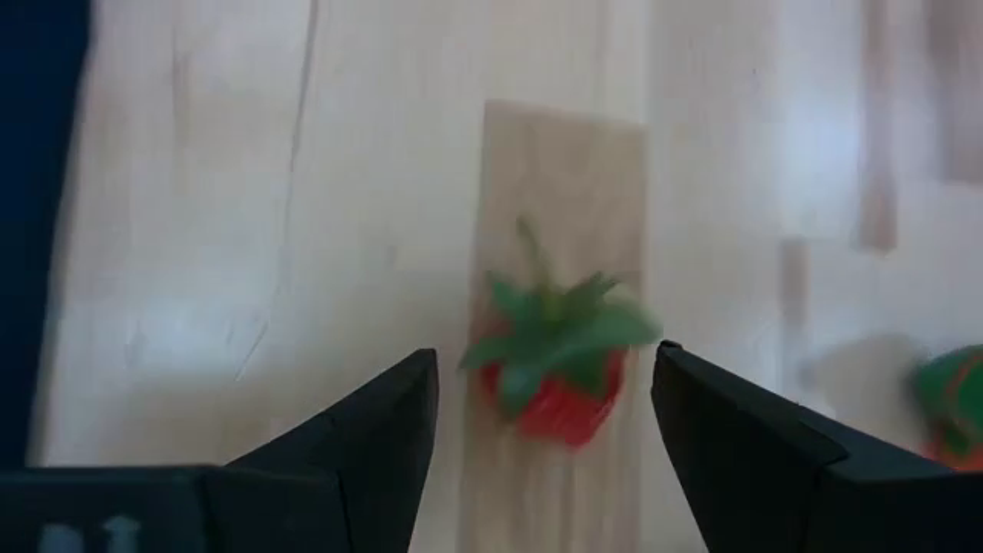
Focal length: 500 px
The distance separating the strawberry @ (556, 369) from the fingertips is 0.5 in.
